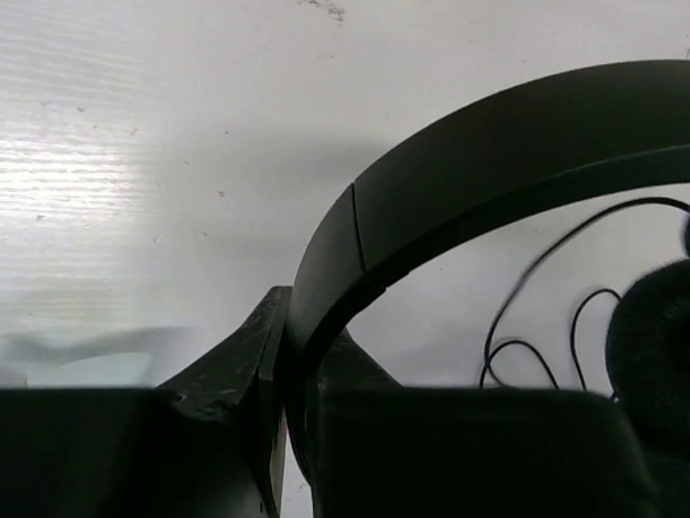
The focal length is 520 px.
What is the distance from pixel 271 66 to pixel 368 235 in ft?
0.70

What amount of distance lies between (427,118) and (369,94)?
0.04 m

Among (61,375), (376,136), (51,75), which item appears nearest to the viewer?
(61,375)

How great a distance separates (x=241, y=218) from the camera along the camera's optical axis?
0.27m

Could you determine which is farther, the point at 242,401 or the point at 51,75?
the point at 51,75

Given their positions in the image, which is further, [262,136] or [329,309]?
[262,136]

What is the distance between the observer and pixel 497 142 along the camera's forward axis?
0.257ft

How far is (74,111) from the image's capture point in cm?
24.0

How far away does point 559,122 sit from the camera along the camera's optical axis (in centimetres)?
7.6

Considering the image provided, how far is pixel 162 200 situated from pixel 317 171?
0.08 metres

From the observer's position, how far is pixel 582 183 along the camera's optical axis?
0.07m

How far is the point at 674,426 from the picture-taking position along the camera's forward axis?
158mm

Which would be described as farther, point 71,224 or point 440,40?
point 440,40

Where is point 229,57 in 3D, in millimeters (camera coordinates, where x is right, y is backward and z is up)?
(-59, -260, 104)

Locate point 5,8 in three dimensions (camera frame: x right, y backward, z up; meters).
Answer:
(-0.155, -0.225, 0.114)

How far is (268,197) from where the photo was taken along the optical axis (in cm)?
27.7

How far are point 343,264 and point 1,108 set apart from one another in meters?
0.23

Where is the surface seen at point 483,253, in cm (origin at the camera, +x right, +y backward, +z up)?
(8.6, -32.6, 0.4)

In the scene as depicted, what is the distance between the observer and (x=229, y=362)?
9.1cm

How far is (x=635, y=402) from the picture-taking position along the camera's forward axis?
17.1 centimetres

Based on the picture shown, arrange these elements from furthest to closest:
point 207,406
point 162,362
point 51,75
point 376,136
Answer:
point 376,136, point 162,362, point 51,75, point 207,406

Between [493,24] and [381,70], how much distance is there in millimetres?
78
